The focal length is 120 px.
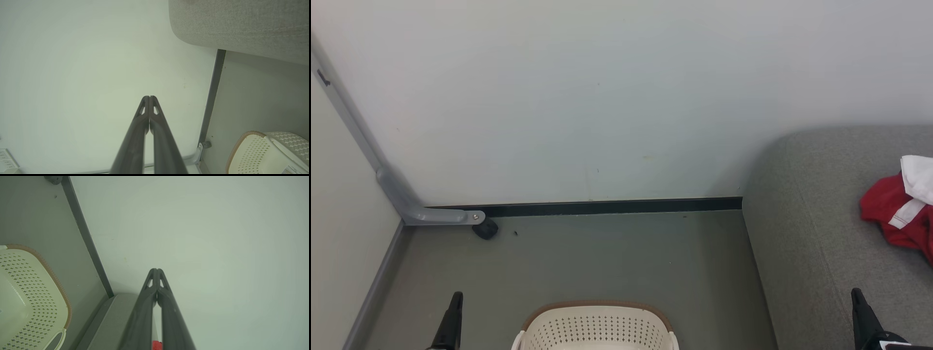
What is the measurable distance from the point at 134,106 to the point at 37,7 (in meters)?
0.568

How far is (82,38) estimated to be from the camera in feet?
1.564

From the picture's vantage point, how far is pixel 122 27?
1.591 ft

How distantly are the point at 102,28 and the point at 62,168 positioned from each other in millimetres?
933

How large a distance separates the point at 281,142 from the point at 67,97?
0.818 meters

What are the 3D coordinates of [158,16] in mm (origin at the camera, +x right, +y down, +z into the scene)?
(11, -332, 484)

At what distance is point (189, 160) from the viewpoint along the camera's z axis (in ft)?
3.035

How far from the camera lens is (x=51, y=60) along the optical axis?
0.487 m

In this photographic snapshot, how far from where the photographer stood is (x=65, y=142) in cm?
69.0

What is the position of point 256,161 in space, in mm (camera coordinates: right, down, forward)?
(404, 261, 450)

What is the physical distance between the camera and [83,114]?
631mm

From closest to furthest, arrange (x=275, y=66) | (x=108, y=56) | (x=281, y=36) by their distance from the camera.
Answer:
(x=281, y=36) → (x=275, y=66) → (x=108, y=56)

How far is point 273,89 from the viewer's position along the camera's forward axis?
40.3cm

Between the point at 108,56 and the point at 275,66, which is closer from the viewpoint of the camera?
the point at 275,66

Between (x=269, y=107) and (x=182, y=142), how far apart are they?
59.3 centimetres

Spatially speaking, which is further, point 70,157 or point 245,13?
point 70,157

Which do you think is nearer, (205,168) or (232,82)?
(232,82)

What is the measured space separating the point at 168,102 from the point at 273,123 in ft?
1.495

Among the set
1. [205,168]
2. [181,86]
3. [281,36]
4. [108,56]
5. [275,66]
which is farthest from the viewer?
[205,168]

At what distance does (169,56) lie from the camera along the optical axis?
574 millimetres

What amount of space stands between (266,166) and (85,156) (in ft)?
3.200

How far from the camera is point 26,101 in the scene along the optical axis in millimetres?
532

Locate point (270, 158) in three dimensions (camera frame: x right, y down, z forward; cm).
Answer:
(44.3, 24.1, 42.8)
